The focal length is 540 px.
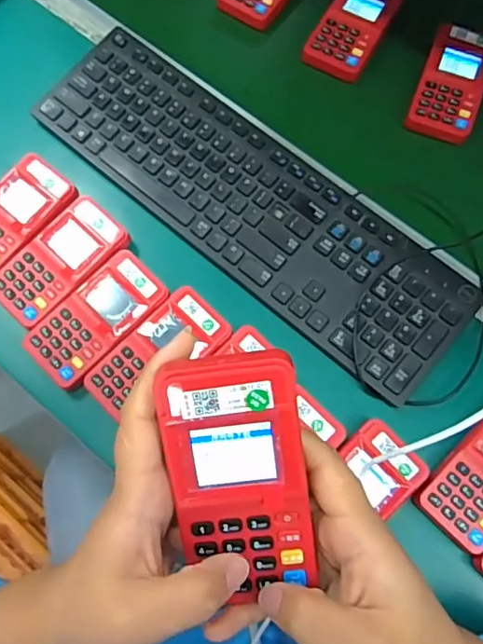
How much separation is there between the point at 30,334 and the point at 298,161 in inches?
11.12

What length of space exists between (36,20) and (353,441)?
52.9 centimetres

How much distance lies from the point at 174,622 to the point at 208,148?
403mm

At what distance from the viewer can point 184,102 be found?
515mm

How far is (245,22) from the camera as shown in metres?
0.568

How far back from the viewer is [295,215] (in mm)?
482

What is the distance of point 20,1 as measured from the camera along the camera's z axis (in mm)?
572

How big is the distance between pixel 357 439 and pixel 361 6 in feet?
1.464

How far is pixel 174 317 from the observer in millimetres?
451

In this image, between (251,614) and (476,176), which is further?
(476,176)

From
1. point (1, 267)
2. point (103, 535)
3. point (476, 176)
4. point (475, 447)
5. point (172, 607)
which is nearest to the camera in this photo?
point (172, 607)

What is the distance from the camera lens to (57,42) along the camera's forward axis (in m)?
0.561

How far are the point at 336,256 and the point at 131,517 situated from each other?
0.309 meters

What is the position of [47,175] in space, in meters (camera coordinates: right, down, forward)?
(-0.176, -0.133, 0.488)

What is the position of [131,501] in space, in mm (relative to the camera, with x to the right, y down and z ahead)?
(-48, 79, 232)

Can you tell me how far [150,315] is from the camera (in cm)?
45.1

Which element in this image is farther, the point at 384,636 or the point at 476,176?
the point at 476,176

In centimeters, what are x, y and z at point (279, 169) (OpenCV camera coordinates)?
(3.4, -13.9, 49.5)

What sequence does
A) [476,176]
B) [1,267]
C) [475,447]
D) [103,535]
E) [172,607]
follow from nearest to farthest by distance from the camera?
1. [172,607]
2. [103,535]
3. [475,447]
4. [1,267]
5. [476,176]

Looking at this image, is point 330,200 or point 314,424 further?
point 330,200

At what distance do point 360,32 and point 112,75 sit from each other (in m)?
0.253

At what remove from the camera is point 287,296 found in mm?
465

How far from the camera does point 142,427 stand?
237mm
